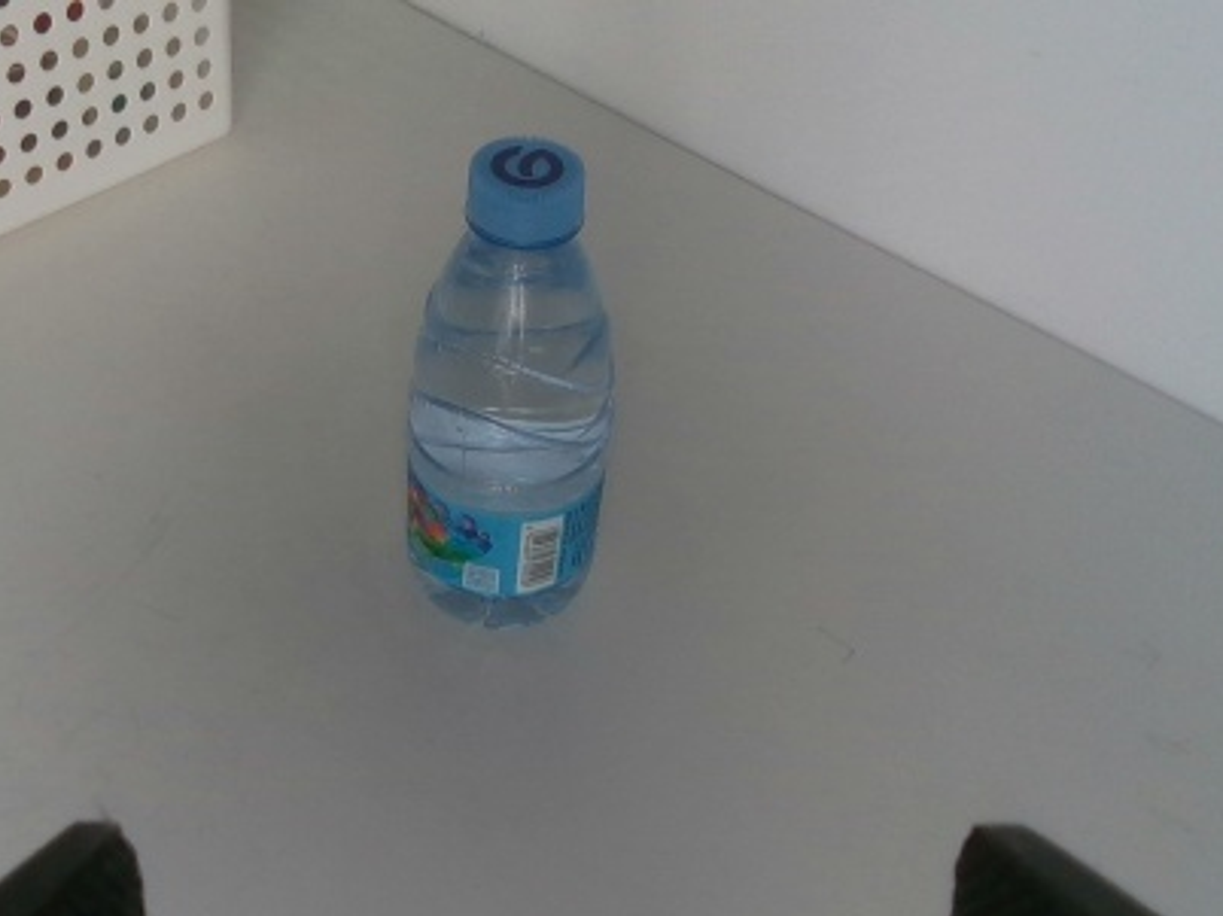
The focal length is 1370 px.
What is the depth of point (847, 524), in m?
0.53
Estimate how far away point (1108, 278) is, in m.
0.57
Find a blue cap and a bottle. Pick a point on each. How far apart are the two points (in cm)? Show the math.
Blue cap: at (524, 168), depth ≈ 37.7 cm
Bottle: at (512, 421), depth ≈ 40.2 cm
Gap across the image ≈ 6.7 cm
Depth gap = 40.2 - 37.7 = 2.5 cm
Straight-line distance = √(gap across the image² + depth gap²) = √(6.7² + 2.5²) = 7.2 cm
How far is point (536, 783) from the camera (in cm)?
43.9
